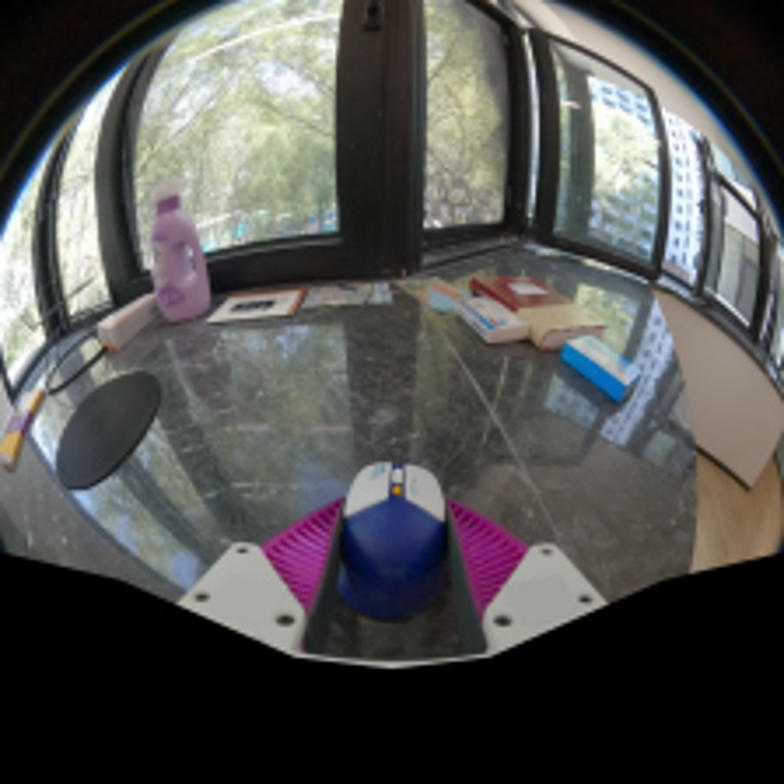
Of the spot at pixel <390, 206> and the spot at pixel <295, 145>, the spot at pixel <295, 145> is higher.
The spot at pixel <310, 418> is 0.0 centimeters above the countertop.
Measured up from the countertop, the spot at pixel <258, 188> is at 21.2 centimeters.
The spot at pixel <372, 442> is 0.0 centimeters above the countertop.
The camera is 19.1 centimeters above the countertop.
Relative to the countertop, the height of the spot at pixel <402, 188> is 18.5 centimeters.
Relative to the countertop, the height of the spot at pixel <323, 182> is 20.4 centimeters.
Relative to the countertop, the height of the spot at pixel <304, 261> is 4.8 centimeters.
